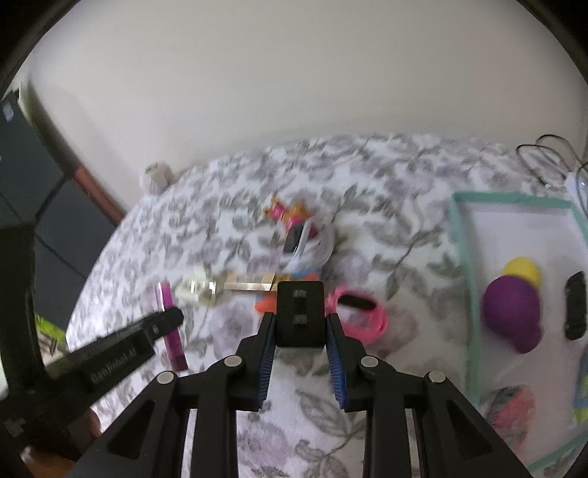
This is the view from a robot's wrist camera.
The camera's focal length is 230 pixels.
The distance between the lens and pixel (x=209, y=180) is 48.5 centimeters.
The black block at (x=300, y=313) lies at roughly 11.5 centimeters from the camera.
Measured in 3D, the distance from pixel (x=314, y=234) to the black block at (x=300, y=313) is 16.2 centimeters.
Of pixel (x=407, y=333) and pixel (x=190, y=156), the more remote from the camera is pixel (x=190, y=156).
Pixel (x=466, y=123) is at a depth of 28.6 centimeters.
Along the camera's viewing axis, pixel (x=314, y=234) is 26.6 centimeters out.
